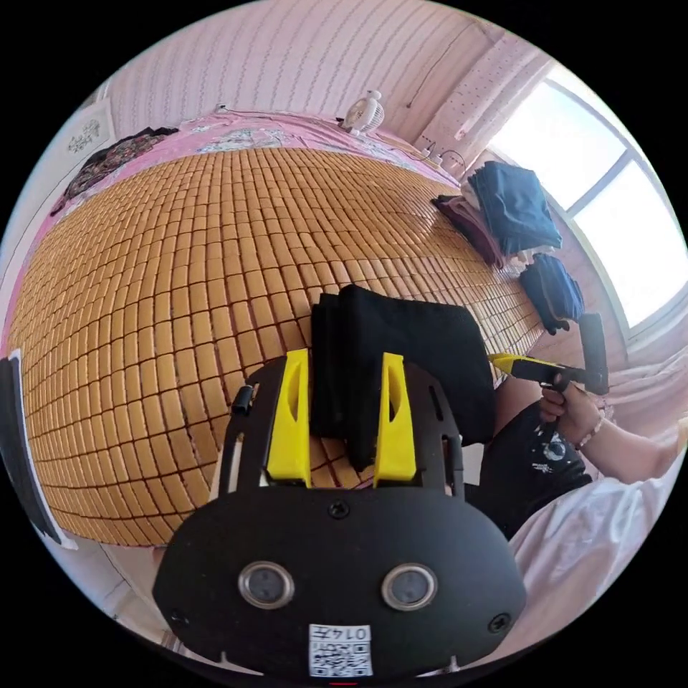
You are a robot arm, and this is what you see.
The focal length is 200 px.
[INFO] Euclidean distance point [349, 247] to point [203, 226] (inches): 9
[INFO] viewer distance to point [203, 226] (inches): 9
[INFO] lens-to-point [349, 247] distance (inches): 12
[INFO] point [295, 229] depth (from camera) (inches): 11
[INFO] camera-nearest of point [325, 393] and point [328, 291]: point [325, 393]
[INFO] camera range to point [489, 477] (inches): 10
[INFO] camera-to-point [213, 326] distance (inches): 7
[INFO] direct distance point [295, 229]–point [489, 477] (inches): 21
